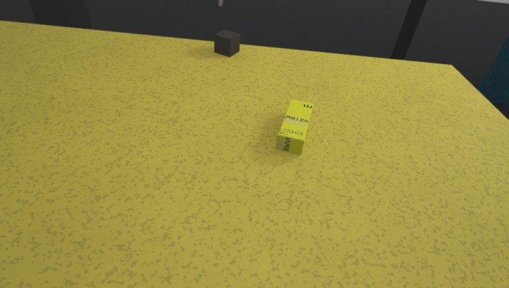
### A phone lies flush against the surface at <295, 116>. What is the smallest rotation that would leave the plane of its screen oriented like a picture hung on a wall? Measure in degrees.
90°.

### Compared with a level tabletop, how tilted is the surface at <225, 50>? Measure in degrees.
90°.

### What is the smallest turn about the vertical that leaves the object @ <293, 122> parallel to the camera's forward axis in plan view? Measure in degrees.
11°.

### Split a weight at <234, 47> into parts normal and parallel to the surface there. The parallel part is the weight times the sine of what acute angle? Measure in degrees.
90°.

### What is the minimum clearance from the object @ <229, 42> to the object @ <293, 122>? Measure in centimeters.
14.3 cm.

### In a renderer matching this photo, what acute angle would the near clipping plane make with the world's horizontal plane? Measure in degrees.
52°.

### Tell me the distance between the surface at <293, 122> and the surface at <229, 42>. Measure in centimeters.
18.3 cm.

